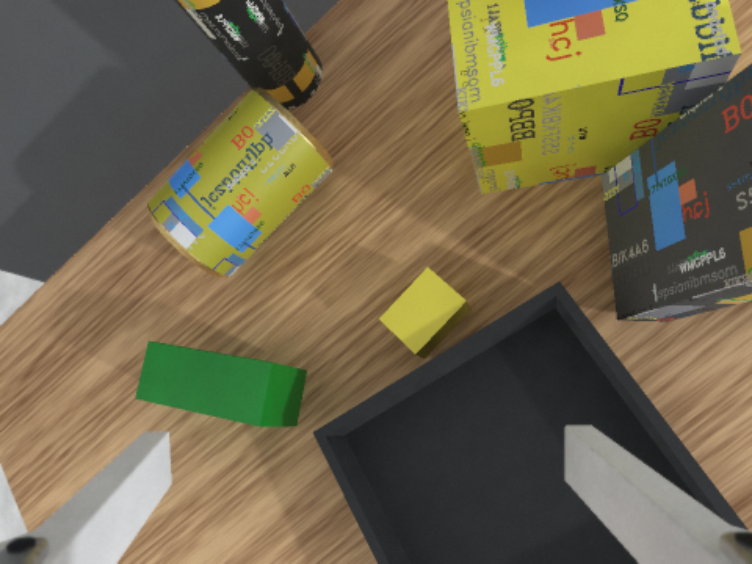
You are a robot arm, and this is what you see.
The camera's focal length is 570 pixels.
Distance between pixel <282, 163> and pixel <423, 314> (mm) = 125
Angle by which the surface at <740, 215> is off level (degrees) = 65
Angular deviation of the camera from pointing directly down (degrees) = 20
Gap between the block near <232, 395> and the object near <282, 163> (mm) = 50
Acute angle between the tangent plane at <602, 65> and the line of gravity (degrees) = 90
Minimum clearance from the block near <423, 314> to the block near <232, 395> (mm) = 63
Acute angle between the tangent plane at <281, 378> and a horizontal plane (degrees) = 90
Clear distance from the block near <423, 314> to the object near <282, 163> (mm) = 94
